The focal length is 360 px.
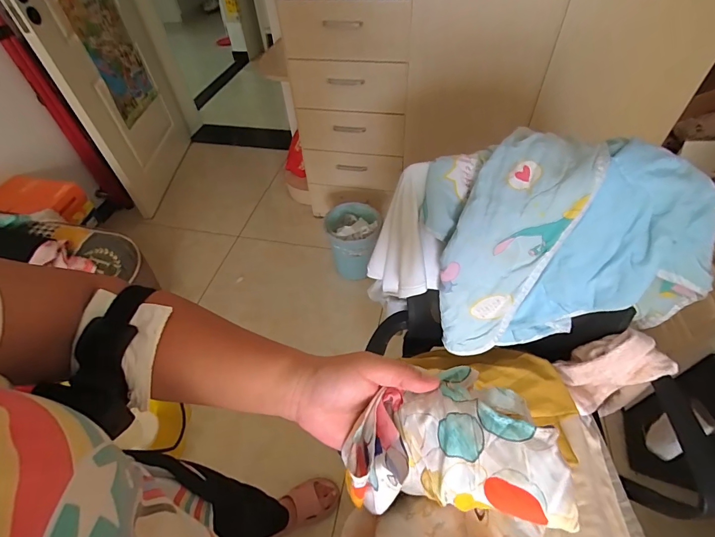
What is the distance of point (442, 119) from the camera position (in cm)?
137.9

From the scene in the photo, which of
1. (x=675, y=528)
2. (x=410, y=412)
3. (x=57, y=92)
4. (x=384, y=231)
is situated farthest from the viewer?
(x=57, y=92)

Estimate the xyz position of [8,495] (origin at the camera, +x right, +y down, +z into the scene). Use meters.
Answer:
(-0.159, 0.103, 0.165)

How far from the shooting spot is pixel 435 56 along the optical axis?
1211 millimetres

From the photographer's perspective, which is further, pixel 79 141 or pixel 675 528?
pixel 79 141

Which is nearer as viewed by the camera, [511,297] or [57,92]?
[511,297]

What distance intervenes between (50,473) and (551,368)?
816 millimetres

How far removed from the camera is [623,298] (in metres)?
0.610

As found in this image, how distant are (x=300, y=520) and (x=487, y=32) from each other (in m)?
1.588

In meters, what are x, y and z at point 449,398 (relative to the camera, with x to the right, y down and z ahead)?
(0.064, 0.089, 0.249)

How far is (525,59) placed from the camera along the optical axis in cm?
119.9

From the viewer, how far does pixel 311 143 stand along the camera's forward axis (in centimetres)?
154.5

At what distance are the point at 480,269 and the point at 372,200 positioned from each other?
43.26 inches

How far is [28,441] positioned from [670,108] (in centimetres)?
166.9

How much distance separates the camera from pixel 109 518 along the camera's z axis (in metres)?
0.201

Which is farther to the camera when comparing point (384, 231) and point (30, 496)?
point (384, 231)

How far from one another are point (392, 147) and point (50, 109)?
4.971ft

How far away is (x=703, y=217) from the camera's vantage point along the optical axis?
55.4 cm

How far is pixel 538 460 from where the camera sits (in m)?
0.216

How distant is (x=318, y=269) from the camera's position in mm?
1664

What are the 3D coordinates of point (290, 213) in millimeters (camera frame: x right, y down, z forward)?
(-356, -291, 1924)

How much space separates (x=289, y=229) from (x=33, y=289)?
165.5 cm

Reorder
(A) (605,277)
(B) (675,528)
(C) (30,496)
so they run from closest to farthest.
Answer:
(C) (30,496) < (A) (605,277) < (B) (675,528)
